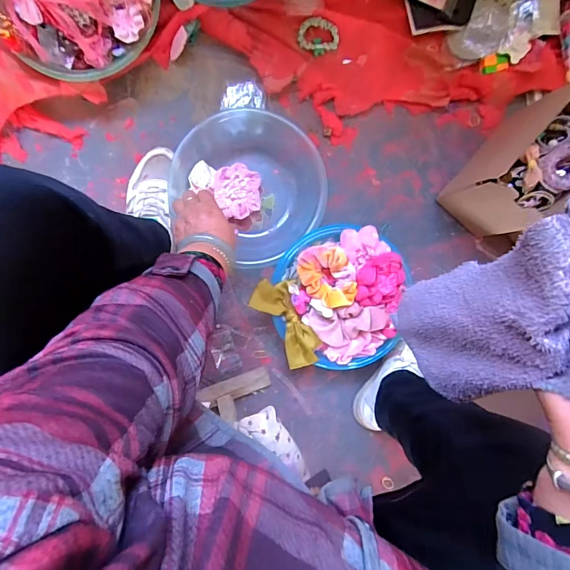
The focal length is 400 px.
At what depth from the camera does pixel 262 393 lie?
2.312 feet

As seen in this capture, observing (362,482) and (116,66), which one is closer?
(116,66)

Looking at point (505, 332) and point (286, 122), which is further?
point (286, 122)

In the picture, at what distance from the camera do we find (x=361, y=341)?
2.004ft

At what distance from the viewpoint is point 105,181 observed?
680 millimetres

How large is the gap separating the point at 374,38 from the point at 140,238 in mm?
515

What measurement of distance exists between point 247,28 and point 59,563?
0.730 meters

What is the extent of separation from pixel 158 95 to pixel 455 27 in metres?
0.521

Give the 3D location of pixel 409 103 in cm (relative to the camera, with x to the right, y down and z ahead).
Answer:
(21.6, -31.6, 69.2)

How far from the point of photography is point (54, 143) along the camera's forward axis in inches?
25.97

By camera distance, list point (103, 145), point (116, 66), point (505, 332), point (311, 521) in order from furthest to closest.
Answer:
point (103, 145), point (116, 66), point (505, 332), point (311, 521)

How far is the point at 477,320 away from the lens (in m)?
0.272

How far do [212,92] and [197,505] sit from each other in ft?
2.153

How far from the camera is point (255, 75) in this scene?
0.662m

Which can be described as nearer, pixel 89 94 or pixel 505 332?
pixel 505 332

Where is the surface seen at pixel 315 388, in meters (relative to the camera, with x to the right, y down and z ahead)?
(0.055, 0.187, 0.721)

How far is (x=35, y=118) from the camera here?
24.75 inches

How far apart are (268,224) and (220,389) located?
293 mm

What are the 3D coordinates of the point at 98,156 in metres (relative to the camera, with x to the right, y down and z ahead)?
(-0.314, -0.215, 0.671)

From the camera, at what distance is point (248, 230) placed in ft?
2.247

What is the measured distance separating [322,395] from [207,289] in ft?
1.328

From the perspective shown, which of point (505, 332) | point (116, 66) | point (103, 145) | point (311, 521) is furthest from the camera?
point (103, 145)

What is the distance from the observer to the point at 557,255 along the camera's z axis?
21.7 cm
